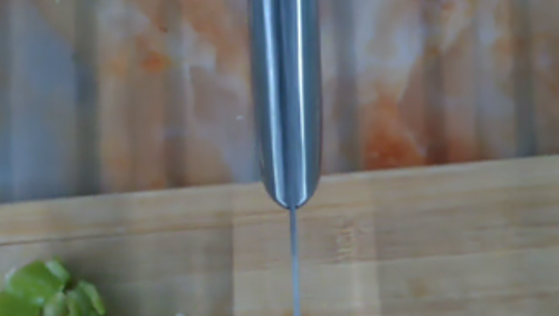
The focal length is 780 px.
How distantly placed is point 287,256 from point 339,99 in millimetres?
78

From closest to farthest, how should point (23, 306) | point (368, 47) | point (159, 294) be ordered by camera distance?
1. point (23, 306)
2. point (159, 294)
3. point (368, 47)

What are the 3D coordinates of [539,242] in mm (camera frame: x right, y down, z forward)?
(110, 36, 327)

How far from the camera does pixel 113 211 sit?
34.4 centimetres

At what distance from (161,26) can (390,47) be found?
0.353 feet

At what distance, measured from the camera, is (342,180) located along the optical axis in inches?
13.31

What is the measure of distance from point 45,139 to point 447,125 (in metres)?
0.186

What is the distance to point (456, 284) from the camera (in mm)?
327

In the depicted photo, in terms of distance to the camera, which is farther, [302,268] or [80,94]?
[80,94]

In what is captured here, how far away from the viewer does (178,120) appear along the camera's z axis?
0.365 metres

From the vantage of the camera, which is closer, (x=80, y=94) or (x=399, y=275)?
(x=399, y=275)

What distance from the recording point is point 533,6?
0.359 metres

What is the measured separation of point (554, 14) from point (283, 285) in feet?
0.572

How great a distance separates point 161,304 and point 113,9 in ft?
0.463

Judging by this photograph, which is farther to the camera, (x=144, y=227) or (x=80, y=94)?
(x=80, y=94)

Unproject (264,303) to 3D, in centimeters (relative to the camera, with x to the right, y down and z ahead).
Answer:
(-0.6, 6.2, 33.2)

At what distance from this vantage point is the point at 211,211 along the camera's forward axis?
341 mm

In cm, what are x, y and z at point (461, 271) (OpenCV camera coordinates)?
(7.8, 4.8, 32.7)

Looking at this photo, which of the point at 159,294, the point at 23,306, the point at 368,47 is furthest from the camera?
the point at 368,47

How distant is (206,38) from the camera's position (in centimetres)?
37.0

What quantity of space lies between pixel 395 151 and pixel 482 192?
0.044 meters

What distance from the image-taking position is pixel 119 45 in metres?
0.373

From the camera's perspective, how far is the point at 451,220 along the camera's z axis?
13.04 inches
